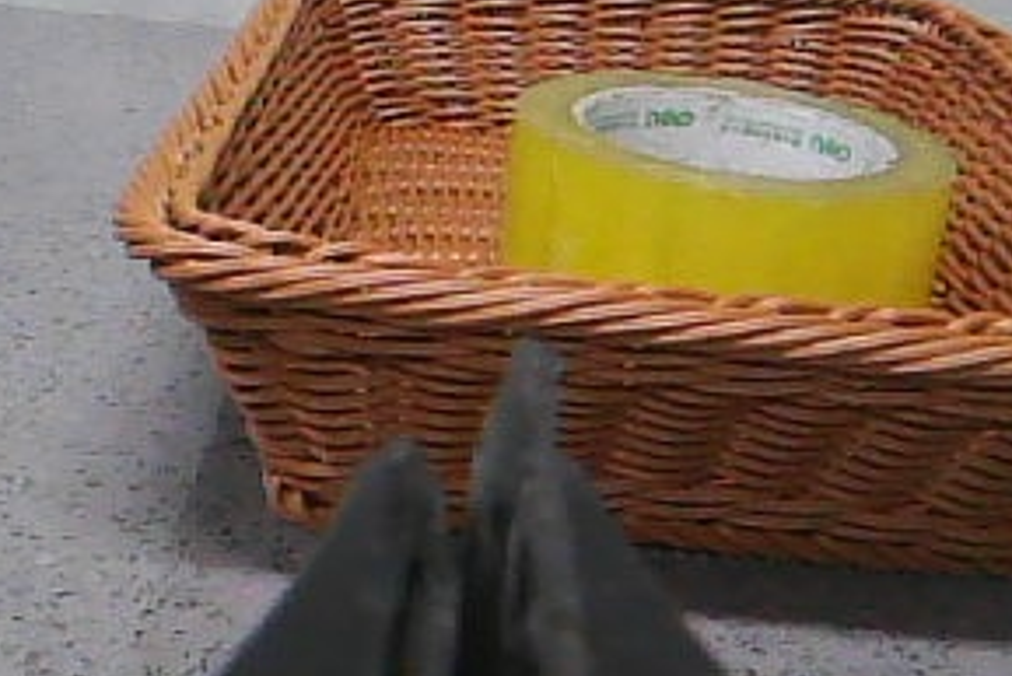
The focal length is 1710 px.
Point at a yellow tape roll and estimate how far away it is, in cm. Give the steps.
Location: (688, 180)
Edges: (509, 160), (947, 213)
Span in pixels = sqrt((947 - 509)^2 + (213 - 160)^2) = 441 px
True span ≈ 10.4 cm
Distance = focal length * true span / span in pixels = 1710 * 10.4 / 441 = 40.3 cm
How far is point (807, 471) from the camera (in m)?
0.33
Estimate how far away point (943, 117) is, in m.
0.55
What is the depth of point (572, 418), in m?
0.32
